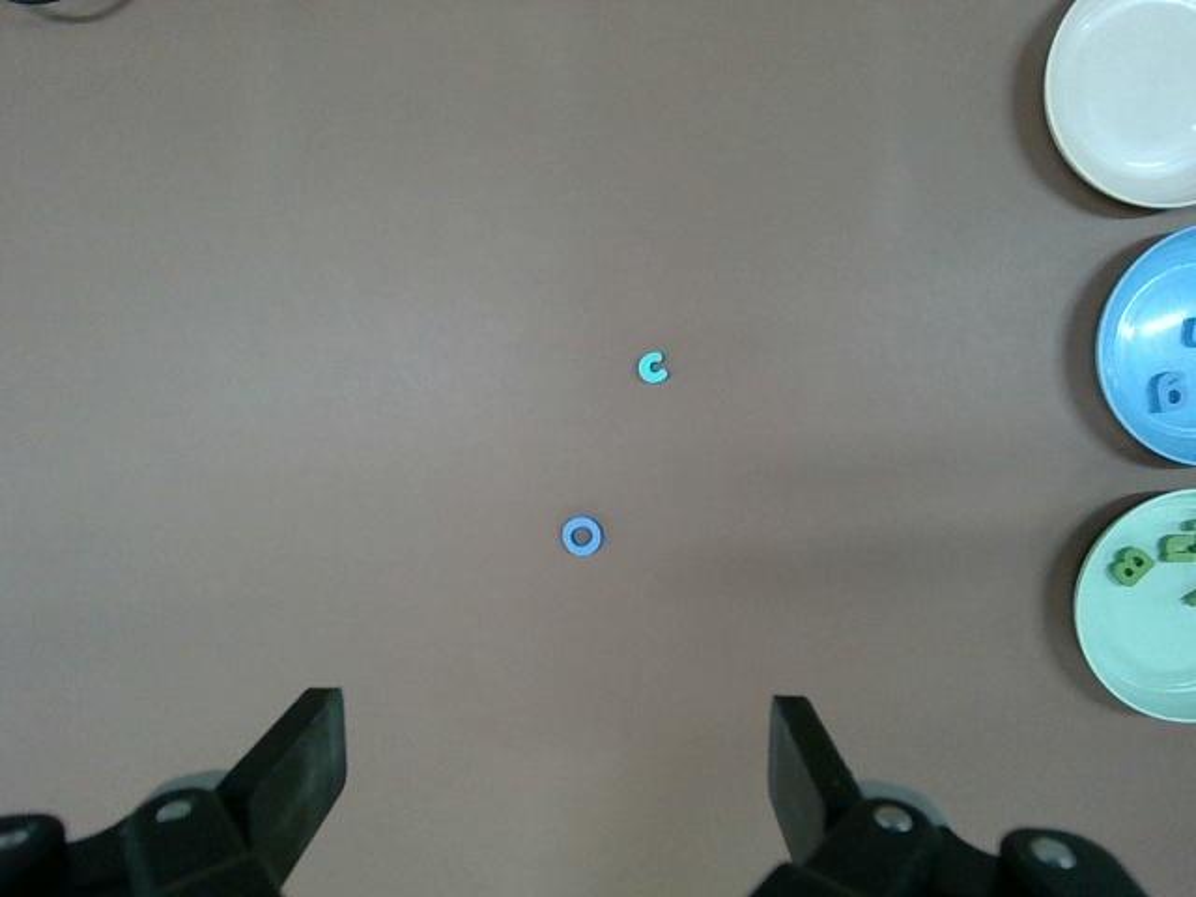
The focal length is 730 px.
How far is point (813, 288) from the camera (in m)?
0.605
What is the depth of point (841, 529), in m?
0.619
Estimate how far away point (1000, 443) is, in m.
0.612
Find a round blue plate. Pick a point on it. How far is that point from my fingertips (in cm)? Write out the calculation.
Where the fingertips would meet: pixel (558, 730), depth ≈ 16.4 cm
Round blue plate: pixel (1148, 322), depth ≈ 60.0 cm
Forward = object depth − fingertip depth = 60.0 − 16.4 = 43.6 cm
Right of the fingertips ≈ 46.6 cm
Down from the fingertips ≈ -17.4 cm
Total distance = √(forward² + right² + down²) = √(43.6² + 46.6² + (-17.4)²) = 66.1 cm
